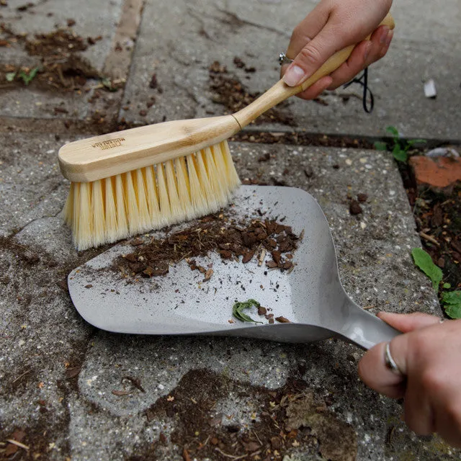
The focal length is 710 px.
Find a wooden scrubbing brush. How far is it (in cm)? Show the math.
Position in the image: (160, 170)
Edge pixels: (65, 219), (393, 26)
Apparent size = √((393 − 65)² + (219 − 26)²) = 381 px
Actual size ≈ 30.9 cm
Depth = focal length × actual size ÷ apparent size = 710 × 30.9 ÷ 381 = 57.6 cm
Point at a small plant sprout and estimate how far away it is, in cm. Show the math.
Position in the image: (397, 145)
Edge pixels: (374, 142), (425, 142)
Apparent size = 425 − 374 = 51 px
Actual size ≈ 5.0 cm
Depth = focal length × actual size ÷ apparent size = 710 × 5.0 ÷ 51 = 69.6 cm
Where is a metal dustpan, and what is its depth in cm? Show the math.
Position in the image: (233, 284)
Edge pixels: (71, 295), (394, 330)
Apparent size = √((394 − 71)² + (330 − 295)²) = 325 px
Actual size ≈ 24.7 cm
Depth = focal length × actual size ÷ apparent size = 710 × 24.7 ÷ 325 = 54.0 cm
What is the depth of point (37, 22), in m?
0.829
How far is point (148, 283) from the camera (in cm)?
54.7
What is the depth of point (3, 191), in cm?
61.6
